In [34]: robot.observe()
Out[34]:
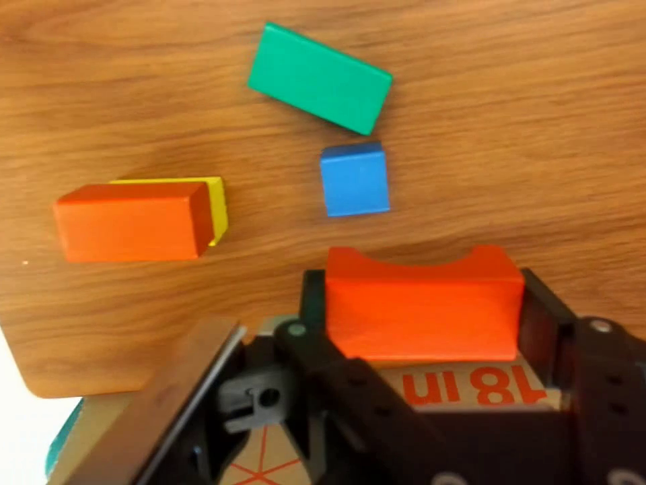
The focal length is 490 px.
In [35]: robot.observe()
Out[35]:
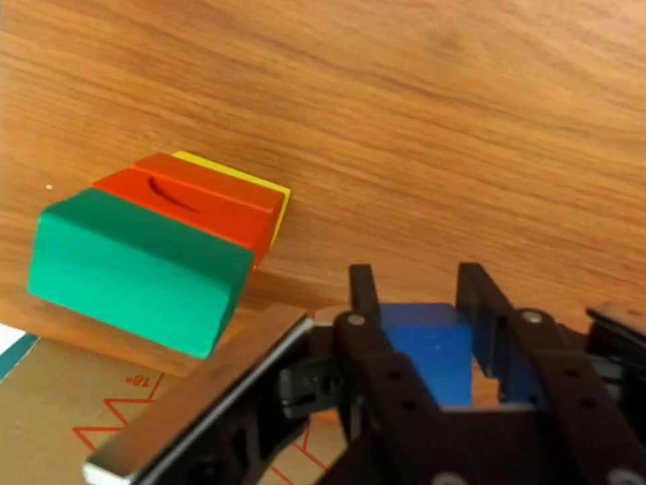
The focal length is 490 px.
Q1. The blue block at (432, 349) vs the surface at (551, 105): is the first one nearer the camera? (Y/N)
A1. Y

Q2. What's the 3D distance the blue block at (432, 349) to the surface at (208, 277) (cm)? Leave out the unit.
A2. 7.2

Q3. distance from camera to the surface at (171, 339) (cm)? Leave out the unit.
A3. 15.5

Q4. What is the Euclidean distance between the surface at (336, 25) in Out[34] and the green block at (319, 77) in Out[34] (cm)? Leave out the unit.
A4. 3.7

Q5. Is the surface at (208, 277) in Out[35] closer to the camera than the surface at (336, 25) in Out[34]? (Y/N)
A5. Y

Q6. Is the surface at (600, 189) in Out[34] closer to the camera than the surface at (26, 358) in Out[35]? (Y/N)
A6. Y

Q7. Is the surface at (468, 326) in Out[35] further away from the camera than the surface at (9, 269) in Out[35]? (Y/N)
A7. N

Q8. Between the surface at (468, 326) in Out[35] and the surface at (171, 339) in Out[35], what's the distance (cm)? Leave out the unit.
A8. 9.3

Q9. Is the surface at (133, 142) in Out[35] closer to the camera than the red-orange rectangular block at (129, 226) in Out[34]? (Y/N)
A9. N

